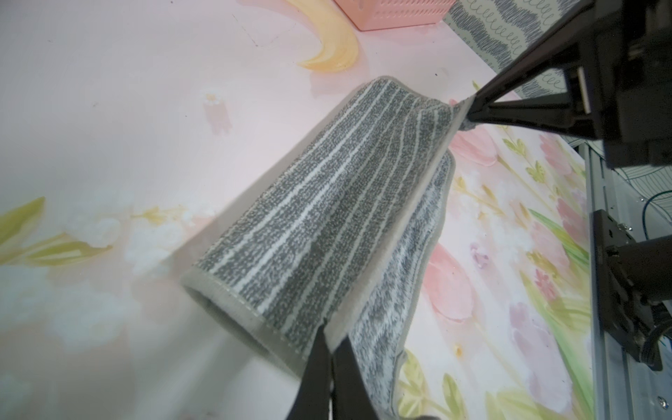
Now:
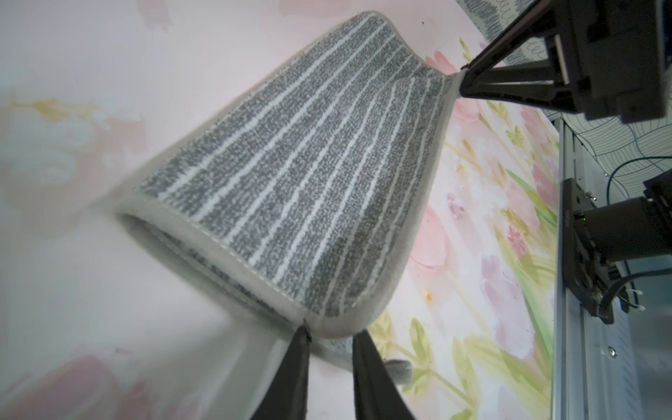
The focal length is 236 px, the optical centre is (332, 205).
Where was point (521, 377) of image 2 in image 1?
out of view
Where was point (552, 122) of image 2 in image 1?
[576, 148]
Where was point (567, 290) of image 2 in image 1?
[605, 334]
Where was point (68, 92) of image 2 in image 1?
[164, 199]
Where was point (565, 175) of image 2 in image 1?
[594, 206]
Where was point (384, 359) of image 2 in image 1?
[420, 416]
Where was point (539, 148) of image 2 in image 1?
[563, 180]
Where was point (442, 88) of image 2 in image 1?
moved
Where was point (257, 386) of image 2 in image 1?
out of view
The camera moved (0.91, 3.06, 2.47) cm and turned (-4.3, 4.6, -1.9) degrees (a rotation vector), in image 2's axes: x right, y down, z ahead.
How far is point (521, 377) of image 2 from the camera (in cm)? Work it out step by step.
In image 1: out of view, so can't triangulate
Estimated depth ≈ 17.8 cm
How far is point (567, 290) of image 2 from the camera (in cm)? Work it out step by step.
In image 1: (605, 334)
Lens distortion: small, but non-square pixels can throw off triangulation
Estimated depth ≈ 25.5 cm
